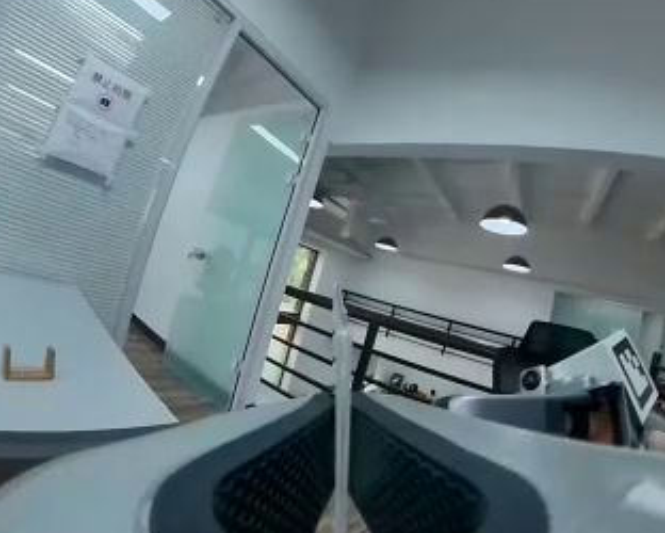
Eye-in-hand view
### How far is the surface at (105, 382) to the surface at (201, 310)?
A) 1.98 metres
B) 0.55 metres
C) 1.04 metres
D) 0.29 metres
A) 1.98 metres

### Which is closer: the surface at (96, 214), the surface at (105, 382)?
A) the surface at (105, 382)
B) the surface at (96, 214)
A) the surface at (105, 382)

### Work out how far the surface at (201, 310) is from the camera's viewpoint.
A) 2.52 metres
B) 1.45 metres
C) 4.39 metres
A) 2.52 metres

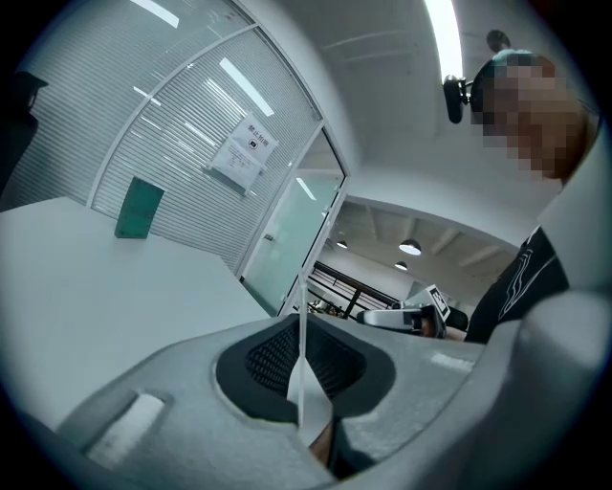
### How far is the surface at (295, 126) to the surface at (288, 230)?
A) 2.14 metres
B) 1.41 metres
B) 1.41 metres

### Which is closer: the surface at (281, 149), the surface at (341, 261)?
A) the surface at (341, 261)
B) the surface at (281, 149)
B) the surface at (281, 149)

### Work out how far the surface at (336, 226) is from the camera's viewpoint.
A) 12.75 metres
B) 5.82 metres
B) 5.82 metres

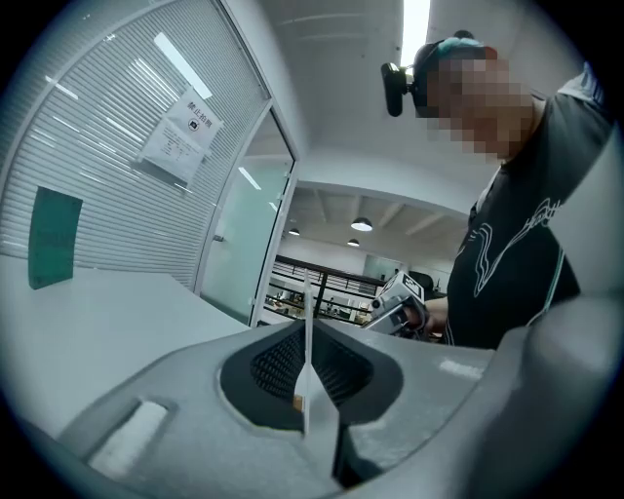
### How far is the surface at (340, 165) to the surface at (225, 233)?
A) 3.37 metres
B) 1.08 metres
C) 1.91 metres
C) 1.91 metres

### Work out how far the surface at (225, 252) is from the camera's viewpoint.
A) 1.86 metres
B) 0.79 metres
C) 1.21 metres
A) 1.86 metres

